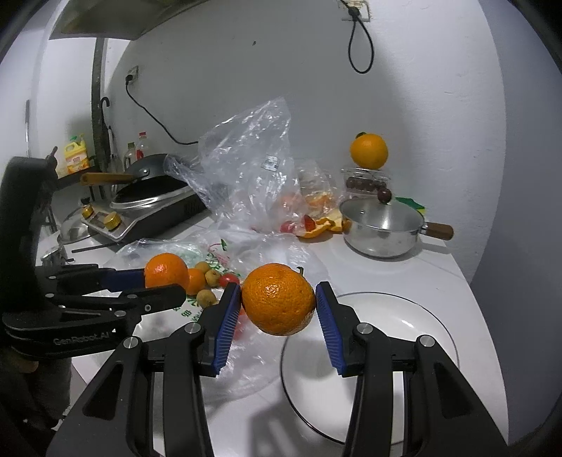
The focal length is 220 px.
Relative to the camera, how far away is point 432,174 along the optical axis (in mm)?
515

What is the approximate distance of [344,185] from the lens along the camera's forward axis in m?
0.534

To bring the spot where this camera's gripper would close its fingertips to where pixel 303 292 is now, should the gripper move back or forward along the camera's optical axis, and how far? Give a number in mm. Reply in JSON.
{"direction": "back", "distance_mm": 20}

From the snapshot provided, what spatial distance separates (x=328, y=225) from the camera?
0.410 metres

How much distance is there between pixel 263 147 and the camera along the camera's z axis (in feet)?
1.317

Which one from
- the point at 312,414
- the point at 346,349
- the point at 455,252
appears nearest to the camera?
the point at 346,349

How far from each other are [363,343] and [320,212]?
1.365ft

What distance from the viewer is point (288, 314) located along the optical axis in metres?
0.103

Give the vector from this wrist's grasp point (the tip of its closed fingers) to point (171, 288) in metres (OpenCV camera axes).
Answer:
(-0.078, 0.006, 0.011)

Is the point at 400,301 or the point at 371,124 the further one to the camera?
the point at 371,124

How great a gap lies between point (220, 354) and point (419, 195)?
68.4 cm

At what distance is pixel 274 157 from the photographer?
409mm

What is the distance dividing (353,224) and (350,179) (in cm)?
21.9

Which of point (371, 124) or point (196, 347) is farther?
point (371, 124)

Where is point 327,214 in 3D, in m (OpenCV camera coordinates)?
(0.110, -0.033, 0.472)

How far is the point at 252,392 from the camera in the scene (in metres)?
0.159

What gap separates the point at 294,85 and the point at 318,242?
0.479 meters

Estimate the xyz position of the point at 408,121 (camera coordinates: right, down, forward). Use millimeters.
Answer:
(375, -311, 482)

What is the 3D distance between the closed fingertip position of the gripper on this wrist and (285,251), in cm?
13.7

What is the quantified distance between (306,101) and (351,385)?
665 millimetres

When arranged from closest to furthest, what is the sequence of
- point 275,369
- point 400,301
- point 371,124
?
1. point 275,369
2. point 400,301
3. point 371,124

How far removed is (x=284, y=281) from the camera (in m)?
0.109

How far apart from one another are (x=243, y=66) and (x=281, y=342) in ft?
2.483

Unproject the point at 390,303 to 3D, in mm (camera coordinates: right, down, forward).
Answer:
(133, 87, 221)

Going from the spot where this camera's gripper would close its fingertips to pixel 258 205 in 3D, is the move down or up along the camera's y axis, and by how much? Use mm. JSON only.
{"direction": "up", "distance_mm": 81}

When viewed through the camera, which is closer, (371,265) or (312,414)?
(312,414)

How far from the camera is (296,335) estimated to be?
196 mm
